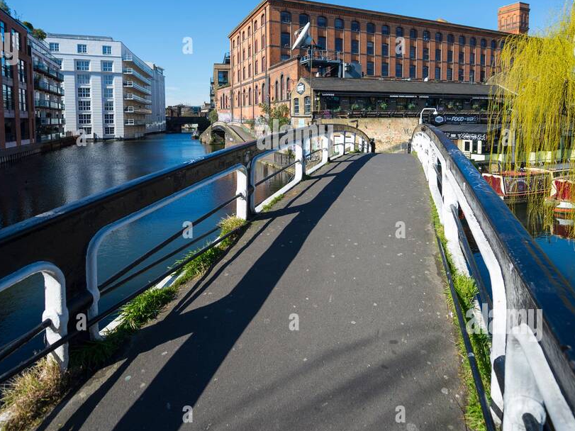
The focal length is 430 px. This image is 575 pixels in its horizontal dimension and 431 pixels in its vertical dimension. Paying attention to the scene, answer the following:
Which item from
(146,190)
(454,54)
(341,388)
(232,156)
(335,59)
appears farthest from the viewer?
(454,54)

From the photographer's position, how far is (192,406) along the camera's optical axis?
2512 mm

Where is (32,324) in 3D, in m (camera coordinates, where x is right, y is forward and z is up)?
(-5.73, 10.11, -2.39)

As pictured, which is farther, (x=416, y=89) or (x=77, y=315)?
(x=416, y=89)

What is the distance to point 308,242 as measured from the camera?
5.18 m

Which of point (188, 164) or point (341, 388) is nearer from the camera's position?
point (341, 388)

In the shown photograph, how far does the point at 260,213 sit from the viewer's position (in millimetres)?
6389

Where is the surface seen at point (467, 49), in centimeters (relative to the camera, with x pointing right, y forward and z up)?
(2994, 6866, 2768)

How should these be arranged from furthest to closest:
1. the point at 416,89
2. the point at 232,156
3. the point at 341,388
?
the point at 416,89
the point at 232,156
the point at 341,388

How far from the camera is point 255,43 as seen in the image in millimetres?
59451

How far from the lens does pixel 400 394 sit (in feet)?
8.42

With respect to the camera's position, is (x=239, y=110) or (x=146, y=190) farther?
(x=239, y=110)

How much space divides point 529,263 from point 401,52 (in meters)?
67.0

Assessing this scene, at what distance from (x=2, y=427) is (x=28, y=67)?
61.9 m

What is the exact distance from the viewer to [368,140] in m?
21.2

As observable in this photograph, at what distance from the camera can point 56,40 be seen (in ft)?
255

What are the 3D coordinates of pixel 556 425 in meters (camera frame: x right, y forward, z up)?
(0.77, 1.29, -0.60)

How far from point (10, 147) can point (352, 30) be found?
44.3 m

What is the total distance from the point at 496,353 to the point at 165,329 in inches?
89.2

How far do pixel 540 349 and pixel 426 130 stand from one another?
8.83 metres

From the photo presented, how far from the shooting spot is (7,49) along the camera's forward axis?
44764 millimetres

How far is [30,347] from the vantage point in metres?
7.78

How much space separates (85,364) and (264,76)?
5643cm
